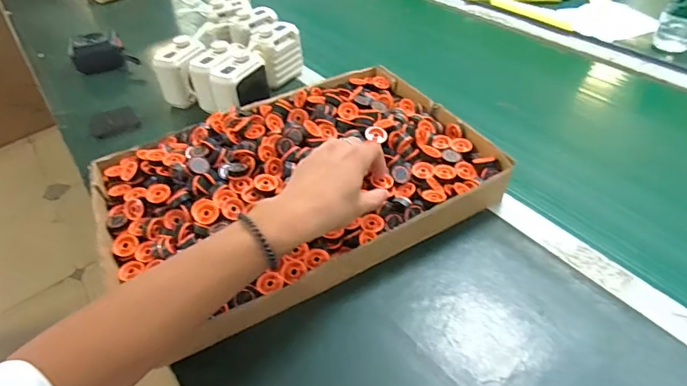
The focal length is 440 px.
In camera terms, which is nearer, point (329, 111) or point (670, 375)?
point (670, 375)

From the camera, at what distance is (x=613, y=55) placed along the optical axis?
792 millimetres

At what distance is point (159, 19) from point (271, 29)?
0.694 meters

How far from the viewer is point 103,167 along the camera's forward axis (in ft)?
1.930

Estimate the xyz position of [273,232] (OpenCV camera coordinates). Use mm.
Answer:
(-59, 33, 367)

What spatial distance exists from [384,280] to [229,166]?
0.232 meters

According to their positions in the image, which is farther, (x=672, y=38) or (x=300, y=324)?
(x=672, y=38)

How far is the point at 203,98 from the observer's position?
2.465 feet

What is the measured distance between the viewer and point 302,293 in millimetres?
444

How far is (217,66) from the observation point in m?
0.698

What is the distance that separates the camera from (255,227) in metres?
0.366

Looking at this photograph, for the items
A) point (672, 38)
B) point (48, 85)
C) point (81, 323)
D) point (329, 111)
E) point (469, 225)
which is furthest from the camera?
point (48, 85)

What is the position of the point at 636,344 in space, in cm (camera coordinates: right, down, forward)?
(27.9, 14.5, 41.9)

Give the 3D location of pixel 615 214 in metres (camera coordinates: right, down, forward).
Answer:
(0.361, 0.029, 0.584)

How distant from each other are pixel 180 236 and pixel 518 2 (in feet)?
2.934

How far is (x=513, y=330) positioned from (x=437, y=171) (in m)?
0.206

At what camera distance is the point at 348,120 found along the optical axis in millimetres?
596

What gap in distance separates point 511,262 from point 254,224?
29.9 cm

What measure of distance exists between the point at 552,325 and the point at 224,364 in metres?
0.324

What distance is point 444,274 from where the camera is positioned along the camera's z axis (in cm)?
48.8

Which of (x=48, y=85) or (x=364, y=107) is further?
(x=48, y=85)

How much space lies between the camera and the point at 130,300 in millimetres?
328

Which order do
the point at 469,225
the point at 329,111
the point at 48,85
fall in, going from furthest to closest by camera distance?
1. the point at 48,85
2. the point at 329,111
3. the point at 469,225
